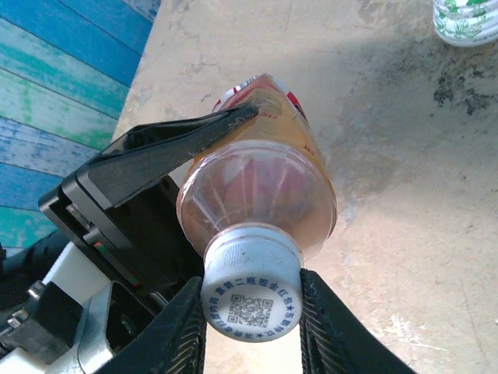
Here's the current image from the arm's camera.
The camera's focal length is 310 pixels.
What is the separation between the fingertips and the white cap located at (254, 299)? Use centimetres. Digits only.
1.4
